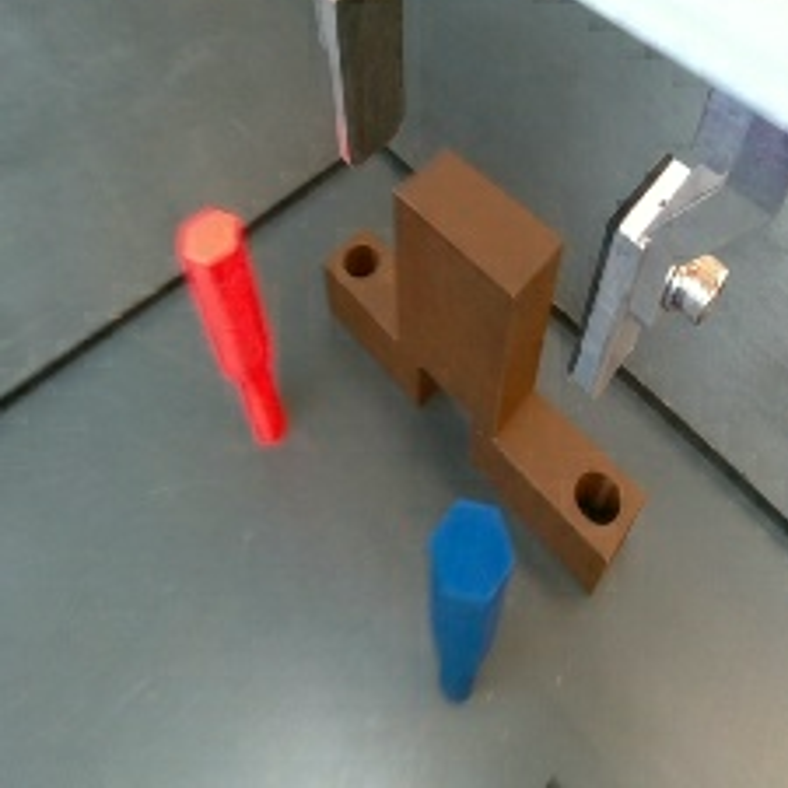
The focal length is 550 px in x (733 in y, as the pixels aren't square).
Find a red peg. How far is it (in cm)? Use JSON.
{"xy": [211, 250], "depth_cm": 19.7}
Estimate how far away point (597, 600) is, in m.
0.240
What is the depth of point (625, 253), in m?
0.112
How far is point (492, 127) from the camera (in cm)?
33.4
